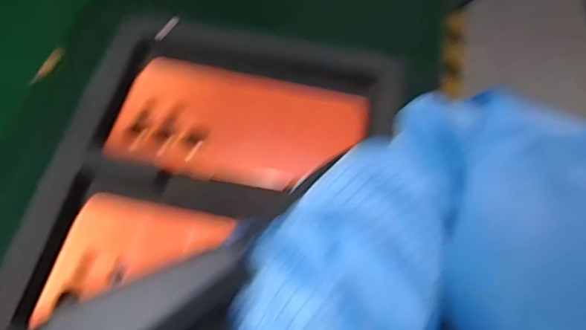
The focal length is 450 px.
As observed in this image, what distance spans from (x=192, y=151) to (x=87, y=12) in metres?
0.295

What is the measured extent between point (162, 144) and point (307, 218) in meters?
0.153

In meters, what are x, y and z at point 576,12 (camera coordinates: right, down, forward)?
(1.001, -0.539, 1.592)

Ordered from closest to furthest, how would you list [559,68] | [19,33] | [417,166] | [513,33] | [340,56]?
[417,166]
[340,56]
[19,33]
[559,68]
[513,33]

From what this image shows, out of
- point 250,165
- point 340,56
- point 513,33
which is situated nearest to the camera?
point 250,165

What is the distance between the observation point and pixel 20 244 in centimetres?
26.0

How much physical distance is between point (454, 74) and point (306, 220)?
1465 millimetres

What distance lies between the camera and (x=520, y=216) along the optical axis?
172mm

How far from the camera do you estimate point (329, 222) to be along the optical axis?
0.193 m

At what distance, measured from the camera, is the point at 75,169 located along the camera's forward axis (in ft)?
0.943

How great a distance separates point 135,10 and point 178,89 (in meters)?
0.248

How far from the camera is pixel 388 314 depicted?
182mm

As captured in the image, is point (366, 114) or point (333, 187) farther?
point (366, 114)

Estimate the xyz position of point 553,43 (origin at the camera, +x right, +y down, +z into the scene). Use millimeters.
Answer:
(981, -458, 1698)

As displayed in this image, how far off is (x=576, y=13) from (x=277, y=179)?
1.725 meters

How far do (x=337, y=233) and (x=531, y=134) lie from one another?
8.9 centimetres

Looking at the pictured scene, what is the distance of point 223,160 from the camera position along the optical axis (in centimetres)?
30.9

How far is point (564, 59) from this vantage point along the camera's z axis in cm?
155.0

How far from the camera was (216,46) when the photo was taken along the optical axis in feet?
1.169

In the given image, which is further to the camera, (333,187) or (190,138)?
(190,138)

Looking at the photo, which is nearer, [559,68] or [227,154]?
[227,154]

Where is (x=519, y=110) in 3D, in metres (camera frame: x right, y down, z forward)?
(0.099, -0.024, 0.196)

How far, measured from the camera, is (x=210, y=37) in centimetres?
35.7
